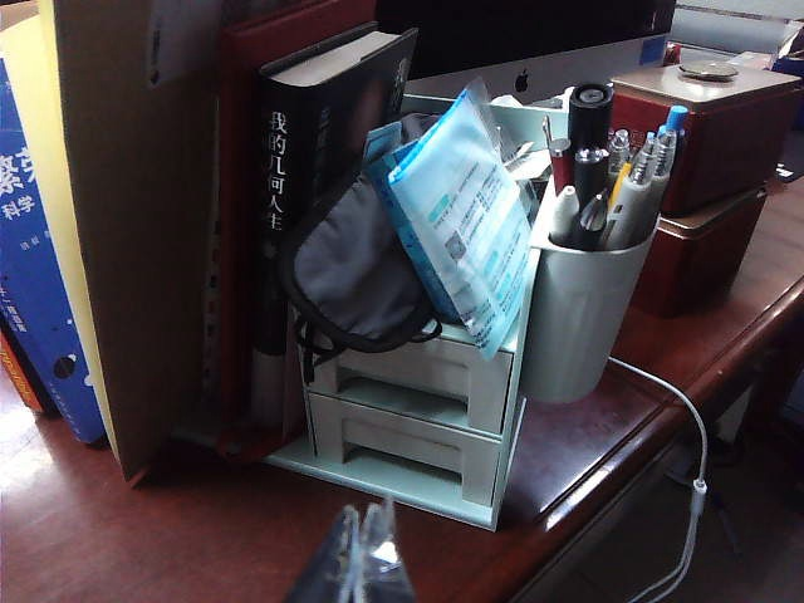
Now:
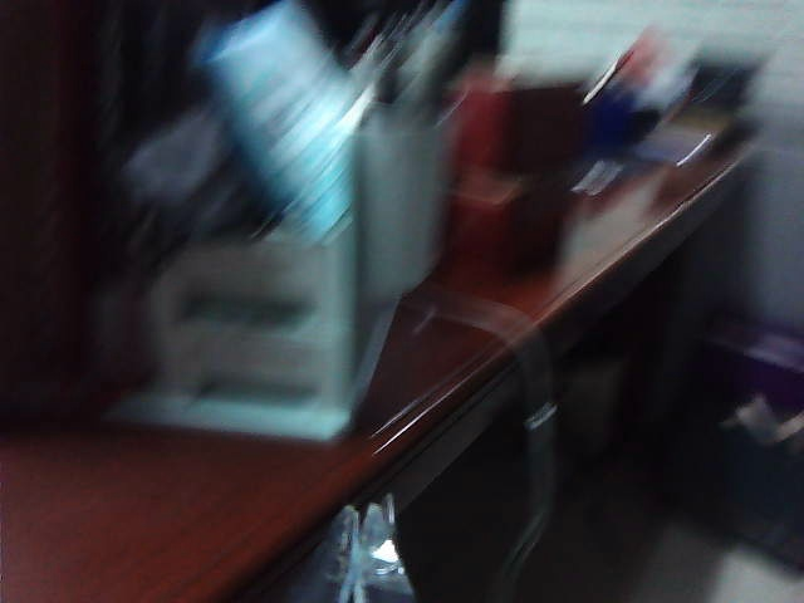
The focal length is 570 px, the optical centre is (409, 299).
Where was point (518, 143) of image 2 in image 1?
[704, 163]
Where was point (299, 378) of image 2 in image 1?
[452, 465]
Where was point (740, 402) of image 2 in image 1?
out of view
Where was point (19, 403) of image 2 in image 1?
[182, 443]
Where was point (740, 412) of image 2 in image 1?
out of view
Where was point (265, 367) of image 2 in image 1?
[418, 448]
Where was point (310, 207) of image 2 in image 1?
[487, 316]
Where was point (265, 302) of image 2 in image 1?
[425, 393]
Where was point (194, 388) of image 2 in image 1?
[344, 453]
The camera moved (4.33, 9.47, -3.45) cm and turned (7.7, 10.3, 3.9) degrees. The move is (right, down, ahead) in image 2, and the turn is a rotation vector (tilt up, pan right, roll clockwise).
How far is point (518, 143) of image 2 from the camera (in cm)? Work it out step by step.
Match in image 1: (704, 163)
Lens distortion: small
Without the rotation = (704, 163) rotated by (-7.7, -10.3, -3.9) degrees = (573, 234)
Disparity in y = 234 − 143 = 91 px
Pixels from centre = 234 − 299 = -65 px
Depth = (focal length × move down − pixels from centre × move ahead) ÷ disparity = (570 × 9.47 − (-65) × (-3.45)) ÷ 91 = (5397.9 − 224.25) ÷ 91 = 5173.65 ÷ 91 = 56.9 cm
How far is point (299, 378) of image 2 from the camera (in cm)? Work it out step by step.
Match in image 1: (452, 465)
Lens distortion: small
Without the rotation = (452, 465) rotated by (-7.7, -10.3, -3.9) degrees = (363, 552)
Disparity in y = 552 − 378 = 174 px
Pixels from centre = 552 − 299 = 253 px
Depth = (focal length × move down − pixels from centre × move ahead) ÷ disparity = (570 × 9.47 − 253 × (-3.45)) ÷ 174 = (5397.9 − (-872.85)) ÷ 174 = 6270.75 ÷ 174 = 36.0 cm
